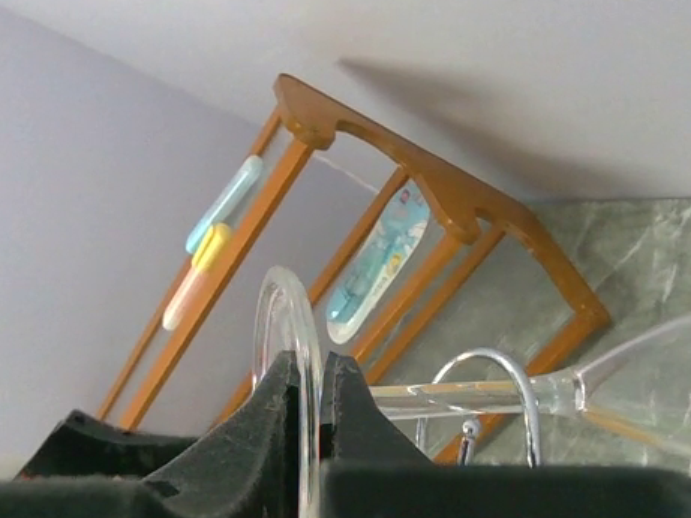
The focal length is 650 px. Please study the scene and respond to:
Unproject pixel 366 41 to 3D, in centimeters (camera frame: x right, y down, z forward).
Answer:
(1.6, -16.5, 50.0)

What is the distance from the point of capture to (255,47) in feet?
1.936

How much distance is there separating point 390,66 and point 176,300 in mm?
275

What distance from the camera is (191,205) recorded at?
0.803 metres

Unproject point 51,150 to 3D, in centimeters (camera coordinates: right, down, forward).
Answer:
(-32.8, -12.1, 72.9)

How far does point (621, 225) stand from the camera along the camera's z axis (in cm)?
58.1

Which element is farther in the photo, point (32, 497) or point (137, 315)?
point (137, 315)

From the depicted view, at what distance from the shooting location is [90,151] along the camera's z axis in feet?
2.453

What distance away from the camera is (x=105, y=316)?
76.3cm

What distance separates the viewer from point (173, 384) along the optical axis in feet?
2.616

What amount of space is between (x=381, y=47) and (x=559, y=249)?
26.1 centimetres

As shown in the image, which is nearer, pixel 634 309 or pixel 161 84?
pixel 634 309

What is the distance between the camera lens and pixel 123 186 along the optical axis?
0.765m

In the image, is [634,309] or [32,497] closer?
[32,497]

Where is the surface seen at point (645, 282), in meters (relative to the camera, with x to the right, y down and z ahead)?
(0.249, 0.020, 0.537)

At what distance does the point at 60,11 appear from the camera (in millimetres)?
665

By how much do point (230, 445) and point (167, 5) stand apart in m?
0.550

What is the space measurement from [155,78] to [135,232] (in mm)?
184

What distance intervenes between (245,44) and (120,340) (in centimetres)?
38.5

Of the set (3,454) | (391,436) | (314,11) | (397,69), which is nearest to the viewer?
(391,436)

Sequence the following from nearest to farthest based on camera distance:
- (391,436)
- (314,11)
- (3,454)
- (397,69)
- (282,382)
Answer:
(391,436), (282,382), (314,11), (397,69), (3,454)

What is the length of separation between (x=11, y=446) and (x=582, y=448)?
608 mm

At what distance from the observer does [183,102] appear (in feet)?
2.600
